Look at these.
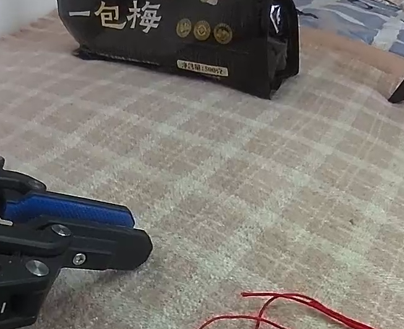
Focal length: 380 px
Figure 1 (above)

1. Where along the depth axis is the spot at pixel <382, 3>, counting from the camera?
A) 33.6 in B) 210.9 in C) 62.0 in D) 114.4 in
A
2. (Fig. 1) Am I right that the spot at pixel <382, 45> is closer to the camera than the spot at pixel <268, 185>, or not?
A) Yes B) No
B
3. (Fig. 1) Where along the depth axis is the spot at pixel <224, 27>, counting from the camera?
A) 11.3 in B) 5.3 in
A
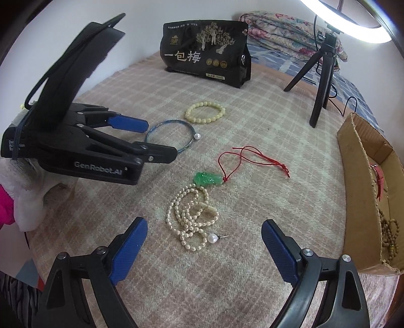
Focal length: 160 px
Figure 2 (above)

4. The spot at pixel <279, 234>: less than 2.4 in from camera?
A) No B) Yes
A
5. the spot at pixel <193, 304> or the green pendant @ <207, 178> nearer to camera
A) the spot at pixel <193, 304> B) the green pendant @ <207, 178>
A
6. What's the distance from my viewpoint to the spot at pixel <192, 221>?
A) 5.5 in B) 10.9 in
A
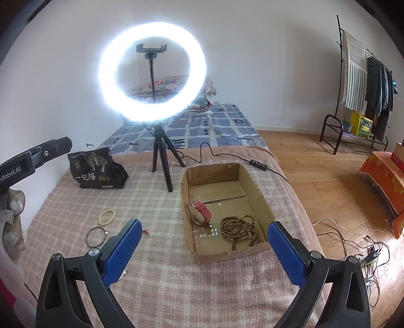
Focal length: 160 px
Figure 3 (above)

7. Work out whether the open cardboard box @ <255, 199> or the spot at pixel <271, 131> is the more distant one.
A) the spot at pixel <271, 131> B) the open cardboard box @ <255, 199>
A
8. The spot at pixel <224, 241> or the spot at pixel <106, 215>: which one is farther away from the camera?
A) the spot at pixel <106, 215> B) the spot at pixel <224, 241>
A
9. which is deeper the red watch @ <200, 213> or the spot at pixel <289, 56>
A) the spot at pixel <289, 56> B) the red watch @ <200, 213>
A
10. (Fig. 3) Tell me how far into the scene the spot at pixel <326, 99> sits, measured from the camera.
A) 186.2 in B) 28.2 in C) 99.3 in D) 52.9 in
D
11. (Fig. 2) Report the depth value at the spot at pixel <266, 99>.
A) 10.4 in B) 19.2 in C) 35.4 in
A
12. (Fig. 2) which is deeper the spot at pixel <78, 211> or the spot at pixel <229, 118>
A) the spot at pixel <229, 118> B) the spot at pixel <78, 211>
A
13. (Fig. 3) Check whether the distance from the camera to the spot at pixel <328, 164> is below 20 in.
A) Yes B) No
B
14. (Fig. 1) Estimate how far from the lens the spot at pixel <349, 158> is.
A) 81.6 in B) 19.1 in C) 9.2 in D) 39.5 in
C
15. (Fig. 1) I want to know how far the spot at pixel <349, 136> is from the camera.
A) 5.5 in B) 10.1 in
B
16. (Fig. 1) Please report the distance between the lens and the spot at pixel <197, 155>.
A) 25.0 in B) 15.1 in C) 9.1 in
C
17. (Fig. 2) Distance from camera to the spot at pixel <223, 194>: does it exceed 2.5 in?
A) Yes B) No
A
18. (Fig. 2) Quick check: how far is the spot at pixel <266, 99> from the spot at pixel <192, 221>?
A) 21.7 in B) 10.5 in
B
